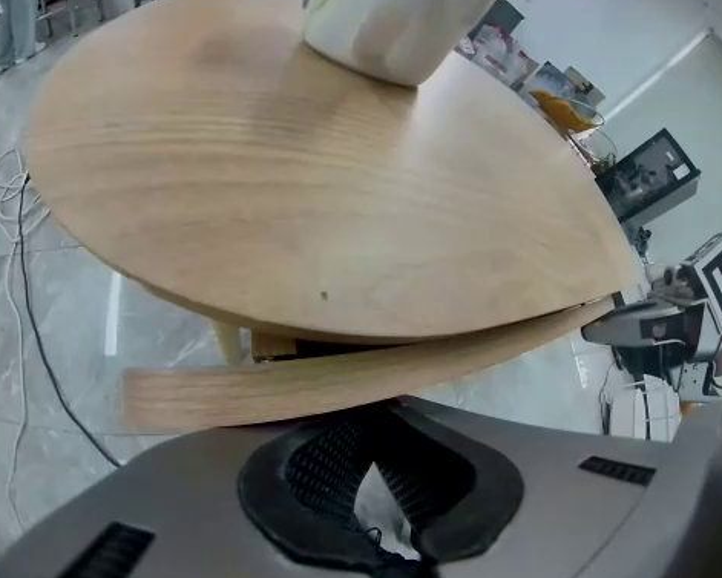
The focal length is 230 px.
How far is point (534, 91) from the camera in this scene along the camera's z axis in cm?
119.5

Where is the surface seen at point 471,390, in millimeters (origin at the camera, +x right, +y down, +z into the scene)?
(329, 309, 630)

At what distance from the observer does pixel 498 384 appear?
68.1cm

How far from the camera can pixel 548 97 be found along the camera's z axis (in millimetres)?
1124

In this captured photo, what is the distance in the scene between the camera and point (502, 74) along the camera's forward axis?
1787 millimetres

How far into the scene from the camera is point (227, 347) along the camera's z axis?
0.345m

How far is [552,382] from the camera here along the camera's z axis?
0.814 metres

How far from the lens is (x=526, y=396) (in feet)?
2.356

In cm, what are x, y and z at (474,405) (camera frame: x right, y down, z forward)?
(33.6, 35.5, 61.5)

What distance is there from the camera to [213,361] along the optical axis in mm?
428

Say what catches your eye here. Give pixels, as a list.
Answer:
- drawer (344, 377)
